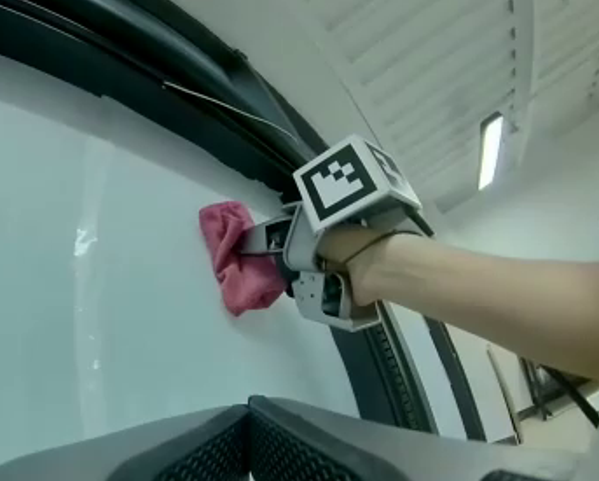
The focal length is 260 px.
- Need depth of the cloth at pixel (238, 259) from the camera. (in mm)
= 301
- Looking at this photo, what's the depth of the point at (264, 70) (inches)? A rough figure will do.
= 49
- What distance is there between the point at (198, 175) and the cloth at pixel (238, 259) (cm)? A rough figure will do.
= 16
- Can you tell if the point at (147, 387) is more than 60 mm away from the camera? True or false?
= True
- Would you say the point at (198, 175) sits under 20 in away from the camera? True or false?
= True
